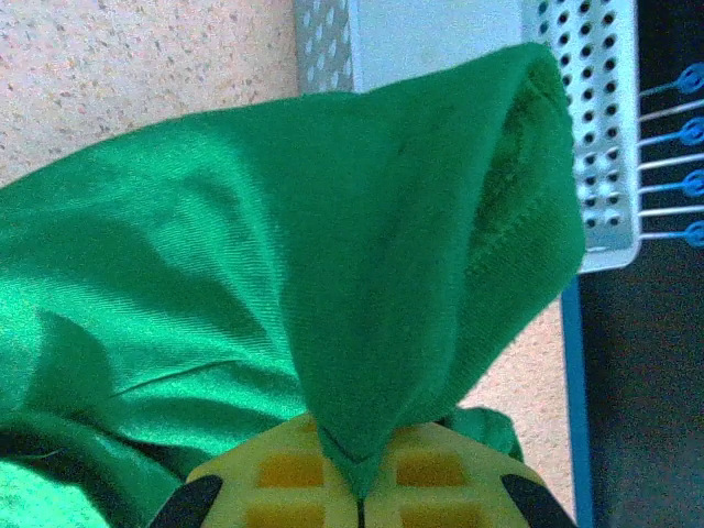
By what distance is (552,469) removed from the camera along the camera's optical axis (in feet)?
1.212

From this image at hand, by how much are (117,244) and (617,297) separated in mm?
378

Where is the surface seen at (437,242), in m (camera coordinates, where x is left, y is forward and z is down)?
(-0.016, 0.082, -0.005)

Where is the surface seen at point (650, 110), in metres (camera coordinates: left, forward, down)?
(-0.226, 0.324, -0.120)

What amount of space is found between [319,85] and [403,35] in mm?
103

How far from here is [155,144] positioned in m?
0.139

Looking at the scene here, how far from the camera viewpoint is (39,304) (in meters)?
0.157

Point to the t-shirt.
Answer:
(275, 253)

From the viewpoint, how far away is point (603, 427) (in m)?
0.390

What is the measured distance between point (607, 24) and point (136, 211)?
0.313 meters

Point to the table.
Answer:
(132, 66)

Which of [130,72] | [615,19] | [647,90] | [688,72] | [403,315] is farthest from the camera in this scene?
[647,90]

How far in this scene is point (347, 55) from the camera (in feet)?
0.601

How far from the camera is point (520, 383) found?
34.9cm

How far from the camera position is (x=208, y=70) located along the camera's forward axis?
0.230m

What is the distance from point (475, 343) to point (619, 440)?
1.253 ft

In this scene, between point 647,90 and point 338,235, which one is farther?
point 647,90

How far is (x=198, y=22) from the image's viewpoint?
0.745 feet

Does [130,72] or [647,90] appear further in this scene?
[647,90]
